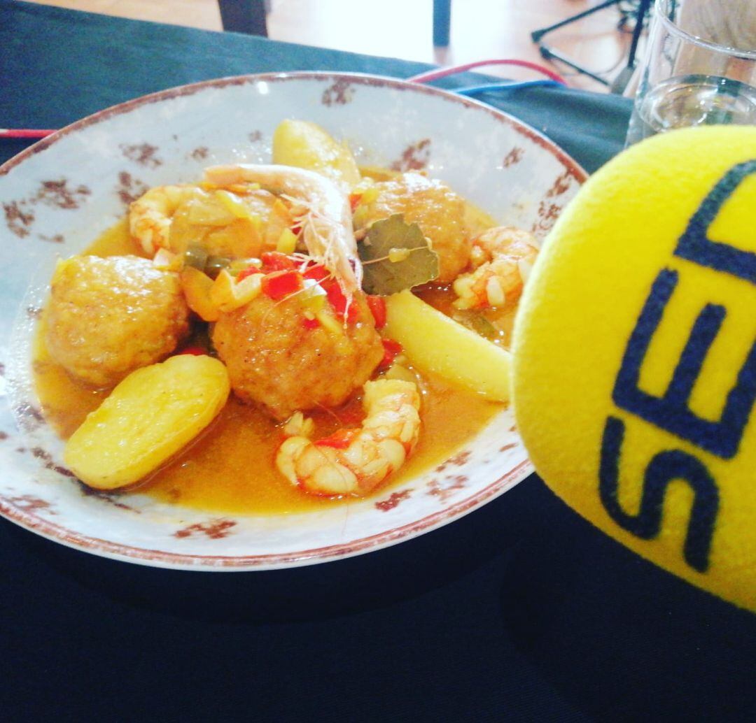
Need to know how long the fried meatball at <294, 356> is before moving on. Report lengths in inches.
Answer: The maximum extent of the fried meatball at <294, 356> is roughly 2 in.
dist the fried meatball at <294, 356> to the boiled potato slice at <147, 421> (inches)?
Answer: The fried meatball at <294, 356> and the boiled potato slice at <147, 421> are 2 in apart.
